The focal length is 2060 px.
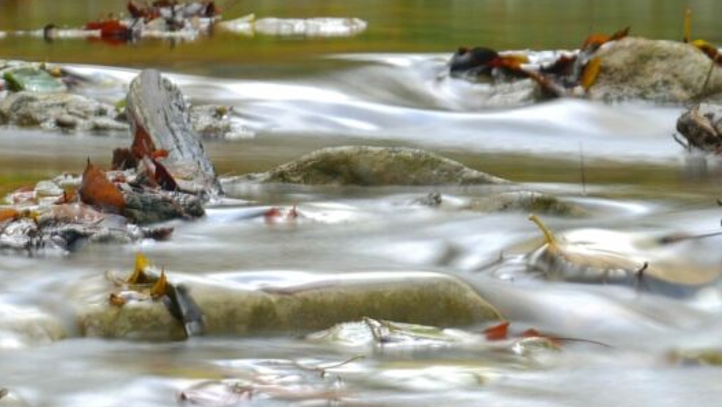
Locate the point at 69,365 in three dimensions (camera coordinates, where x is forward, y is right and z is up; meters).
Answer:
(3.54, -0.50, -0.28)

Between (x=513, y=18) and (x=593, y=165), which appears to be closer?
(x=593, y=165)

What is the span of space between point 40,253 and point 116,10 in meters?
5.96

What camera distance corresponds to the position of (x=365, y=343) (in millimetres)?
3666

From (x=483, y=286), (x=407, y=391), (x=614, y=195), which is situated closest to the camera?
(x=407, y=391)

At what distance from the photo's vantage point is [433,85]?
7487 mm

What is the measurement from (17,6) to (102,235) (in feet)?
19.5

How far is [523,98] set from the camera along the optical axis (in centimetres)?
709

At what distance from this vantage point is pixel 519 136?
6599mm

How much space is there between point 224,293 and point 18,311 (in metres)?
0.38

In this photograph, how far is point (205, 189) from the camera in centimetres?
512

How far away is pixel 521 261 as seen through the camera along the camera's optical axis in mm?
4389

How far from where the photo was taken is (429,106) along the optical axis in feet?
23.8

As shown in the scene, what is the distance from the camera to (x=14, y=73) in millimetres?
7023

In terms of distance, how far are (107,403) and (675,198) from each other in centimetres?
232

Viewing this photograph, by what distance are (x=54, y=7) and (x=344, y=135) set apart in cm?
387

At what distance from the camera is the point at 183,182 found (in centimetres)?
511

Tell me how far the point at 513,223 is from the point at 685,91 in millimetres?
2455

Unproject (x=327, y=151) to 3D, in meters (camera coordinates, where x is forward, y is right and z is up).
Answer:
(5.42, -0.09, 0.14)

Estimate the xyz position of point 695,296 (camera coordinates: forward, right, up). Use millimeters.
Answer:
(4132, 675, -187)

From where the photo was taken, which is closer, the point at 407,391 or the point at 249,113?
the point at 407,391

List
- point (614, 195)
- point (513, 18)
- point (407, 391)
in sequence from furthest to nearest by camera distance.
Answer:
point (513, 18) > point (614, 195) > point (407, 391)

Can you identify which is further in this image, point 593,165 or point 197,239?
point 593,165
